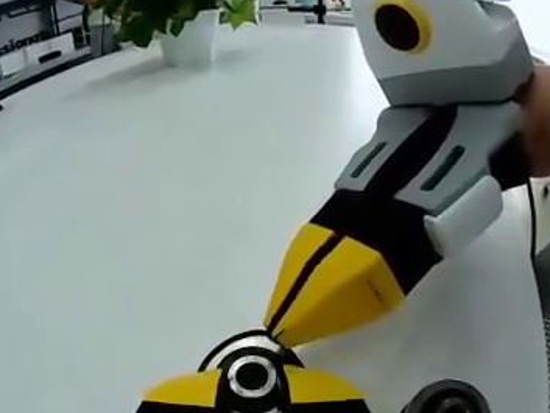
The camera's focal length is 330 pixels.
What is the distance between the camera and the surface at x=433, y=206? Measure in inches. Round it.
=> 4 inches
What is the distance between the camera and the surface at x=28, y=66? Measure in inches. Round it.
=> 67 inches
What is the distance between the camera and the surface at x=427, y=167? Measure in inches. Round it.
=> 5 inches
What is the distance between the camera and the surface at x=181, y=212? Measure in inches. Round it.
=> 10 inches
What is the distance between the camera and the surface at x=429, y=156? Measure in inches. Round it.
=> 5 inches
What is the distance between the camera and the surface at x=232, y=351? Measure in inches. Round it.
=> 5 inches
